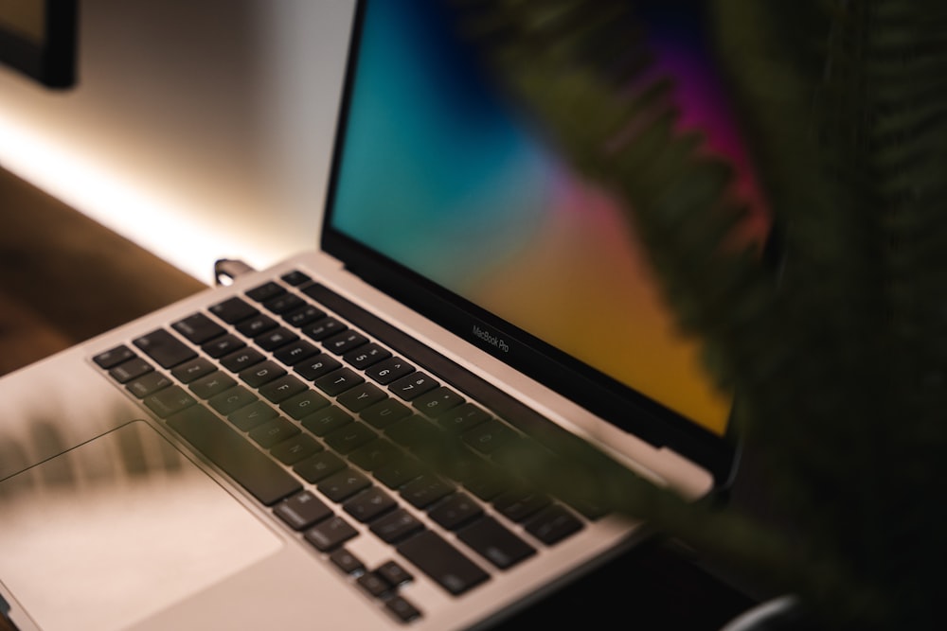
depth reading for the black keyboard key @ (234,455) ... 31.4 inches
